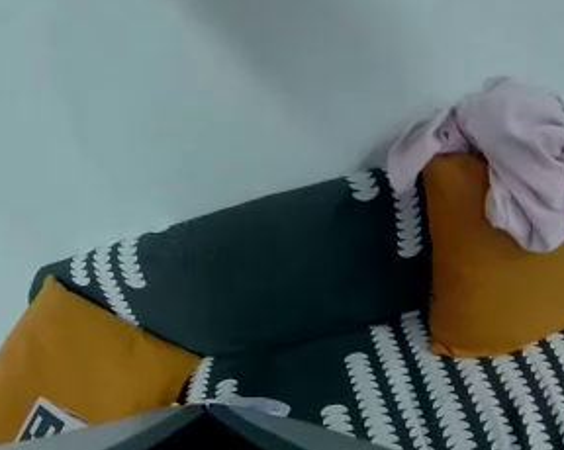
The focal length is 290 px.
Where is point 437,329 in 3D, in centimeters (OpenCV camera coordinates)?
(29.5, 18.3, 51.7)

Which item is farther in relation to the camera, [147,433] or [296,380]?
[296,380]

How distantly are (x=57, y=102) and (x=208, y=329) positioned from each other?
534mm

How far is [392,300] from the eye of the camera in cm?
58.8

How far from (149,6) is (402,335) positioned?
738 mm

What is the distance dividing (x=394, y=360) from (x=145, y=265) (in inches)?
20.57

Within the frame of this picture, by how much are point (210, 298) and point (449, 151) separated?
47.7cm

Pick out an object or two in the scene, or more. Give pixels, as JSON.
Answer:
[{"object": "seat", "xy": [527, 382]}]

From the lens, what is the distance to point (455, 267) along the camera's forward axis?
0.450 metres

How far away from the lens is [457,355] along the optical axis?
49.5 cm

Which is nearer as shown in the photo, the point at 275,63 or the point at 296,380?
the point at 275,63

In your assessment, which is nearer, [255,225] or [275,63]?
[275,63]

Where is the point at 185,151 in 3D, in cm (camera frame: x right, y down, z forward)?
(-16.6, -13.3, 50.2)

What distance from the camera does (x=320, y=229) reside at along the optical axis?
0.531 metres

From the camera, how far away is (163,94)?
1.473 ft

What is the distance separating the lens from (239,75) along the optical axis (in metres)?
0.454

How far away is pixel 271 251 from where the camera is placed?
0.538 m

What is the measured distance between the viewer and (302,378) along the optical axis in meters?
0.529
